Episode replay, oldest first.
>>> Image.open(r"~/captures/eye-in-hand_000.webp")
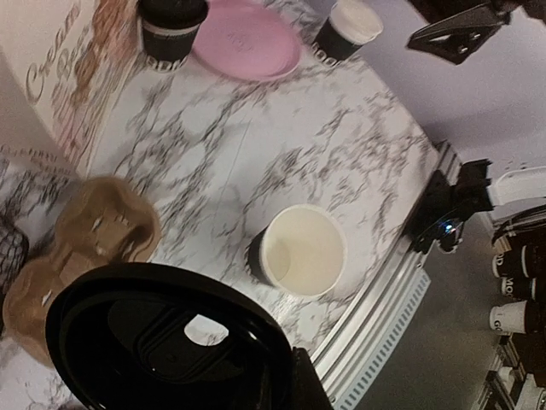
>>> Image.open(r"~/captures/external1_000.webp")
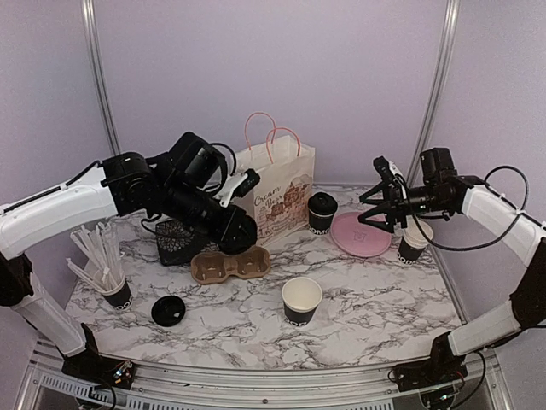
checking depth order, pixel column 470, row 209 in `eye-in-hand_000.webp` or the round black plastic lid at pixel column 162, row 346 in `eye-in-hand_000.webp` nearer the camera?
round black plastic lid at pixel column 162, row 346 in `eye-in-hand_000.webp`
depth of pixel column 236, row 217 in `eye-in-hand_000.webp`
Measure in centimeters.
35.9
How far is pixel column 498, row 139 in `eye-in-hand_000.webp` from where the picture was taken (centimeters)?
51.1
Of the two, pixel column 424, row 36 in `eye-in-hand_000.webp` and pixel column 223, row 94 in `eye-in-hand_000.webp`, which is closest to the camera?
pixel column 424, row 36 in `eye-in-hand_000.webp`
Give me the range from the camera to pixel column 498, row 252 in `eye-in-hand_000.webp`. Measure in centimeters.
61.8
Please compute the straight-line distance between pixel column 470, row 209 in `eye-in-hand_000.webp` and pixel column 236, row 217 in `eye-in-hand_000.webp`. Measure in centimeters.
38.0
